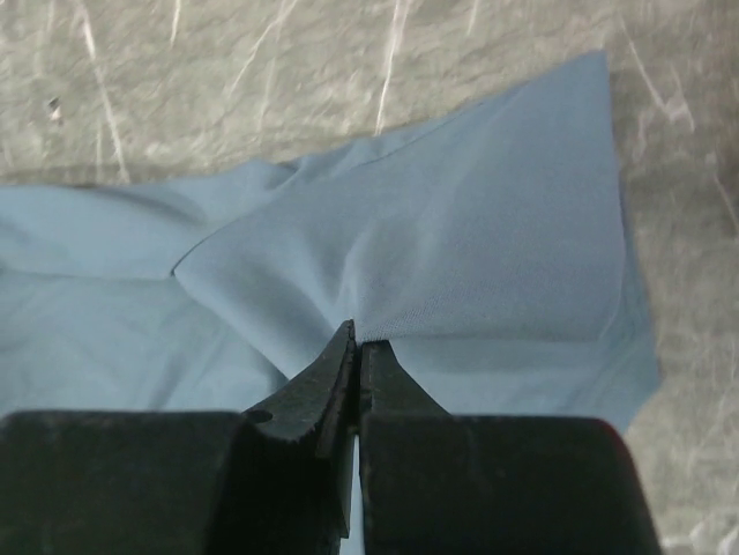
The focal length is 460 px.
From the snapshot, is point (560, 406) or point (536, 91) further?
point (560, 406)

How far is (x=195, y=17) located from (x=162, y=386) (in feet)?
0.835

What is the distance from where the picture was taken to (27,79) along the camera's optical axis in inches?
12.84

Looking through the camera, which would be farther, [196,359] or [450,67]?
[196,359]

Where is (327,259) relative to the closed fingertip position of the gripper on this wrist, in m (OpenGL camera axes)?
(-0.025, 0.028, -0.118)

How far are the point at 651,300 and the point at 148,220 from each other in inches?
12.26

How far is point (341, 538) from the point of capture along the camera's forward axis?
8.0cm

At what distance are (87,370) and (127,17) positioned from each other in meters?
0.258

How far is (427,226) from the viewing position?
0.819 ft

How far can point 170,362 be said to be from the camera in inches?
12.93

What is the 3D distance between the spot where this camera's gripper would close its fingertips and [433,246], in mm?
107

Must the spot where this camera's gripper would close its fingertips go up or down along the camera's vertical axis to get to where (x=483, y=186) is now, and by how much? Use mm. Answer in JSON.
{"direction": "up", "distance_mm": 66}

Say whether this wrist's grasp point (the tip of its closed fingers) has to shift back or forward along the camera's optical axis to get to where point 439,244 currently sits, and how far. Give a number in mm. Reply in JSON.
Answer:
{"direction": "forward", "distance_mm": 94}

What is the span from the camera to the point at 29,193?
12.59 inches

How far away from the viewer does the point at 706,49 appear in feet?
0.732

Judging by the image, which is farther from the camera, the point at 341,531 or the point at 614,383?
the point at 614,383

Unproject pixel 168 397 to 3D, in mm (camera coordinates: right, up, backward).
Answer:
(-155, -89, -332)

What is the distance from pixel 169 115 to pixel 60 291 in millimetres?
164

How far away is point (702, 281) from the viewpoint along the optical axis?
23.7 cm

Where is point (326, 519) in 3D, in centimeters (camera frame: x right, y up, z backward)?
(-0.8, -3.6, -6.7)

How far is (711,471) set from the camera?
247 mm

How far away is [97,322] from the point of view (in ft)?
1.117

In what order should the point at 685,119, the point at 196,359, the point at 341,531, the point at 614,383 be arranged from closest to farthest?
the point at 341,531, the point at 685,119, the point at 614,383, the point at 196,359

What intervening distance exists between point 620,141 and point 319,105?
0.562ft

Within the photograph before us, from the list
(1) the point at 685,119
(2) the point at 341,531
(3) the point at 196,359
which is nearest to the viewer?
(2) the point at 341,531

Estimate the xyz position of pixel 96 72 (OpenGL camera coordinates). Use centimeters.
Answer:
(-19.6, 14.1, -31.1)
